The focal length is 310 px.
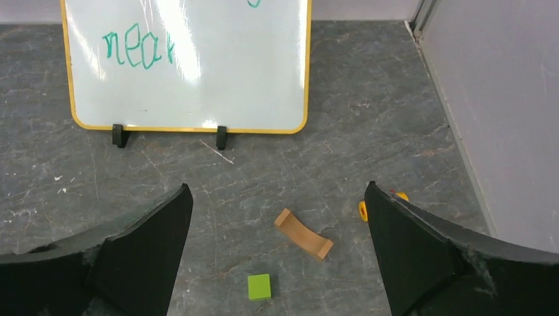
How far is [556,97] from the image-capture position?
348 mm

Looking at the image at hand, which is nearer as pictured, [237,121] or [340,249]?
[340,249]

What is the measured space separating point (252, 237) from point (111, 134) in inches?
10.12

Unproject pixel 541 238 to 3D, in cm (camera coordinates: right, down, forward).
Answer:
(31.6, 9.6, 36.2)

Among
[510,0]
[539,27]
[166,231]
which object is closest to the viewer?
[166,231]

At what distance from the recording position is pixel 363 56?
57.5 centimetres

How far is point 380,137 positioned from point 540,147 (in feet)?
0.65

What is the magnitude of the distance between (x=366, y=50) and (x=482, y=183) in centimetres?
31.1

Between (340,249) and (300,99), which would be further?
(300,99)

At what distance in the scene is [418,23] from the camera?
0.64 m

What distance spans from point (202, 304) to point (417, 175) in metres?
0.34

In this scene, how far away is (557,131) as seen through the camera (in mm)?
345

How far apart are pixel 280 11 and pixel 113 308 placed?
1.390 feet

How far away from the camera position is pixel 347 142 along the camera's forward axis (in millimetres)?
480

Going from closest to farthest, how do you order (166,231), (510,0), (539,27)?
(166,231), (539,27), (510,0)

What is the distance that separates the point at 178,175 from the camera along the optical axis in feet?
1.47

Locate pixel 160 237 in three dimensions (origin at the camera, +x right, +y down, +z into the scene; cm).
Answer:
(-4.3, 2.9, 11.1)

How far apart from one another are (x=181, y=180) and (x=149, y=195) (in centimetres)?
4.7

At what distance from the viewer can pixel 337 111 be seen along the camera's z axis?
1.669 feet

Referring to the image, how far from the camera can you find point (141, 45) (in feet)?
1.42

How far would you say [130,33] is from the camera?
430 millimetres

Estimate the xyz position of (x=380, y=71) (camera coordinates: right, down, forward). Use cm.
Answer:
(18.5, -15.9, 55.7)
